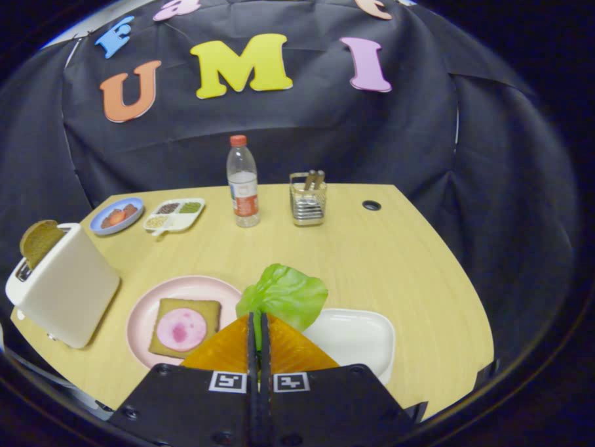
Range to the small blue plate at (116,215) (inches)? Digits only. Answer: 18.1
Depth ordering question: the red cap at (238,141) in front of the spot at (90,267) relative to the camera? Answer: nope
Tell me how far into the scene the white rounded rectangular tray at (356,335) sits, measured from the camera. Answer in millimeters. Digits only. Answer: 250
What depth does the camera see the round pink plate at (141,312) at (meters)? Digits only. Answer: 0.230
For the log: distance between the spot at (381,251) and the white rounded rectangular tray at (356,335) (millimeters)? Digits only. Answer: 220
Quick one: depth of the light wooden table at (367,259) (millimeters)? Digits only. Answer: 397
